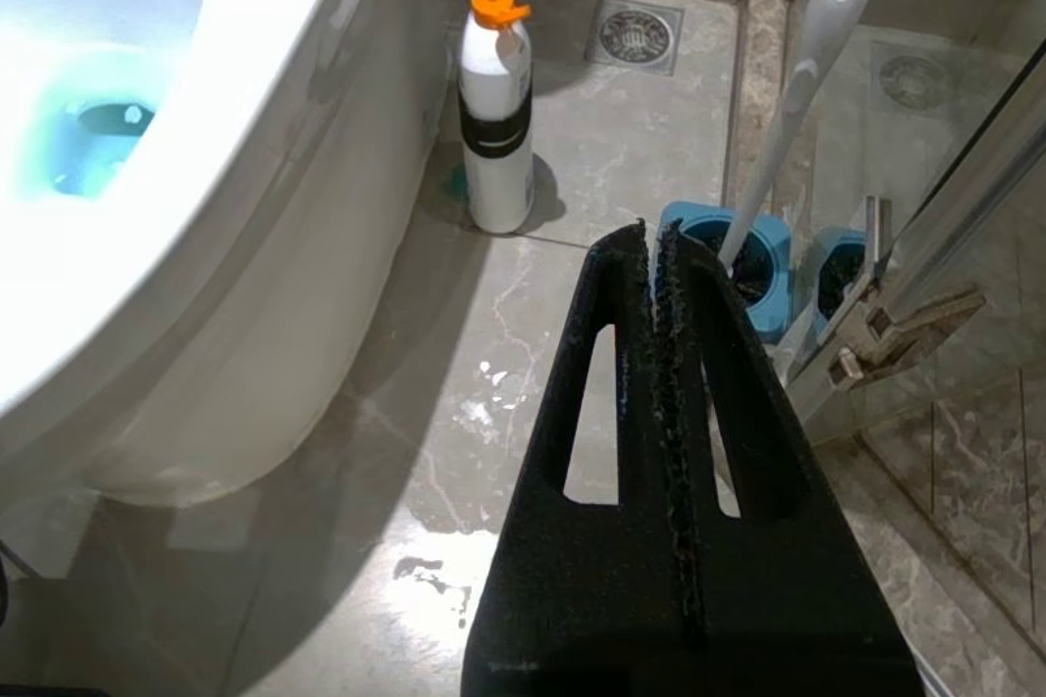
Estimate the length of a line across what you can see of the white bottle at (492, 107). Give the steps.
True size ≈ 5.6 cm
Endpoints: (460, 108), (531, 107)
Apparent size = sqrt((531 - 460)^2 + (108 - 107)^2) = 71 px
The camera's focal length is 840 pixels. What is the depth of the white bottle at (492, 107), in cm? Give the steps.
Distance = focal length * true size / apparent size = 840 * 5.6 / 71 = 66.3 cm
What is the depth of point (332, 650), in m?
0.659
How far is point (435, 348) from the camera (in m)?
0.772
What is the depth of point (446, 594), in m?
0.678
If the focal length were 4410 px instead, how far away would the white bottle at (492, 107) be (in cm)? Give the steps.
Distance = focal length * true size / apparent size = 4410 * 5.6 / 71 = 347.8 cm
